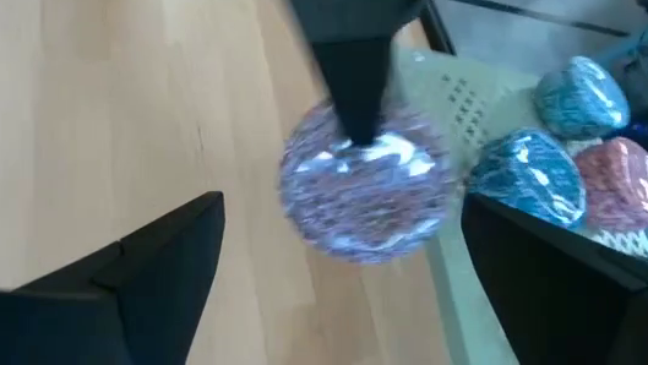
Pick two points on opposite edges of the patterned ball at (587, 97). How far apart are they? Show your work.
Physical size ≈ 6.5 cm
Endpoints: (545, 124), (614, 82)
Apparent size = √((614 − 545)² + (124 − 82)²) = 81 px
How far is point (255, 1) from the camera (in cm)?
41.0
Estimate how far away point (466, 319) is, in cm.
20.3
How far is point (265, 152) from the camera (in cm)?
34.3
